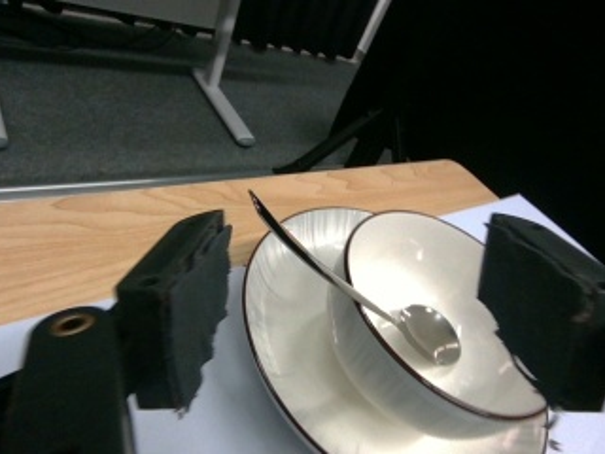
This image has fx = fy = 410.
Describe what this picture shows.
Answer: A metal spoon rests in a white, dark-rimmed bowl on a matching dish, set on a table between the two black fingers of a gripper.
Compute the norm of the vector from the bowl at (428, 256) to the spot at pixel (220, 120). (Unit: feet) No need to be exact.
Answer: ~5 ft
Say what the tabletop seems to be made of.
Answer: The tabletop seems to be made of light-coloured wood or a wood-effect laminate.
What depth would a depth sensor at the camera report for the spot at pixel (208, 74), in feet? No need to be exact.
Answer: It's roughly 5 ft from the lens.
Work out how far the spot at pixel (348, 125) is from the camera's viewpoint. (Unit: feet) No need to be exact.
Answer: The camera is 5 ft from the spot at pixel (348, 125).
